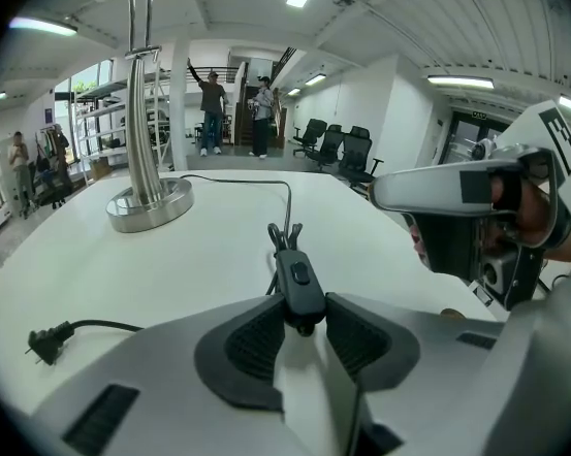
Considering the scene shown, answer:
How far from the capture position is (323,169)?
3.356 m

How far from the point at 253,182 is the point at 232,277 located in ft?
0.849

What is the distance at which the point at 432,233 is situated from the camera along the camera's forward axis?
0.093 metres

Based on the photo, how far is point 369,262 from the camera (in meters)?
0.185

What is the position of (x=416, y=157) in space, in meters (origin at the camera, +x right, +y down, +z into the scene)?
(3.058, -1.655, 2.711)

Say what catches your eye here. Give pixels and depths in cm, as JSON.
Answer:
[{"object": "inline rocker switch", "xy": [299, 280], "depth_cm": 10.4}]

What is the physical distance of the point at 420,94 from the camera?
183.9cm

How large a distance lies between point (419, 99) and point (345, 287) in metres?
4.175

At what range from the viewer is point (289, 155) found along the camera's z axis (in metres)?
4.089

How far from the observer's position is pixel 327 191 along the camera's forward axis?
0.378m

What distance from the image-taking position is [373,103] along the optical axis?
2.257 m

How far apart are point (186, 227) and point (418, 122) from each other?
4.231 m

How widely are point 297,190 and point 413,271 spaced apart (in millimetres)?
281

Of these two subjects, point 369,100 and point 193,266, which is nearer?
point 193,266

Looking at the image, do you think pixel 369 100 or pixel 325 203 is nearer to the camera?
pixel 325 203

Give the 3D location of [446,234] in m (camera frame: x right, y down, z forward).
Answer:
(0.125, 0.007, 0.086)

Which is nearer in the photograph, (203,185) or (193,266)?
(193,266)

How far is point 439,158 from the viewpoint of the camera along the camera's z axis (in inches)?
111.27
